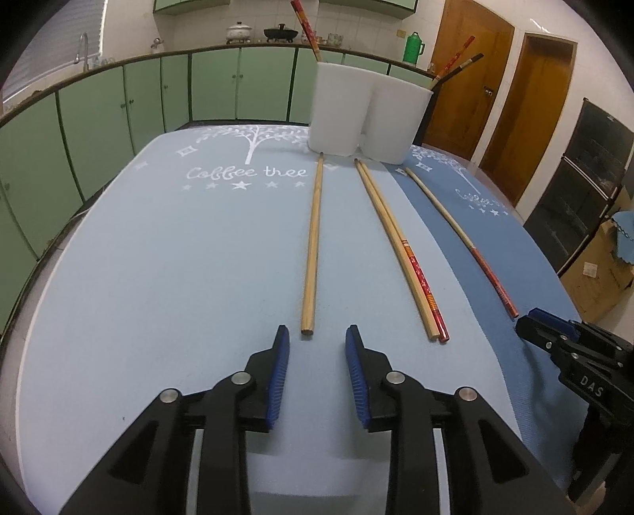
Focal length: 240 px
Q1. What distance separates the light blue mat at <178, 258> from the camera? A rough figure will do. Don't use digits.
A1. one hundred fifty-one millimetres

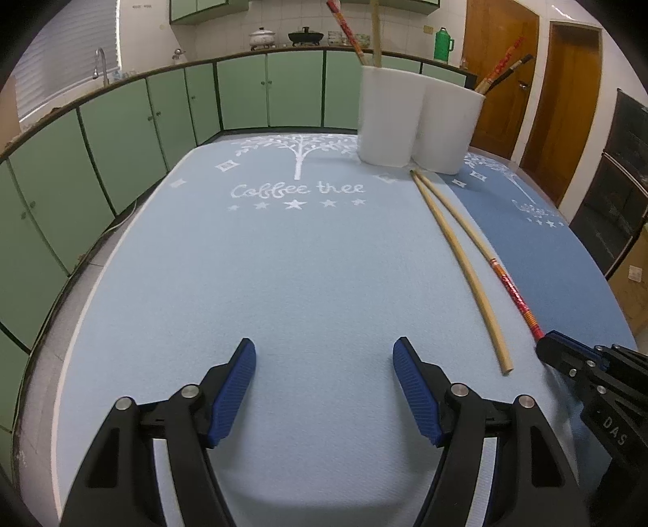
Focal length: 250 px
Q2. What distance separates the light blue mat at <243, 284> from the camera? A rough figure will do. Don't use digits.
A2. one hundred fifty-four millimetres

